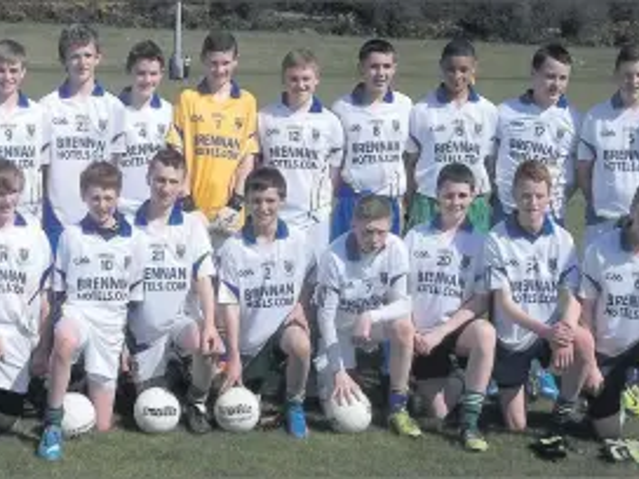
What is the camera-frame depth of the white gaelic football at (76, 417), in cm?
583.6
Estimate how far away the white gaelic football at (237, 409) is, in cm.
598.0
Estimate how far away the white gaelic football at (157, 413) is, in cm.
597.7
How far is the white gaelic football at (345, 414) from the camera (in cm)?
600.8
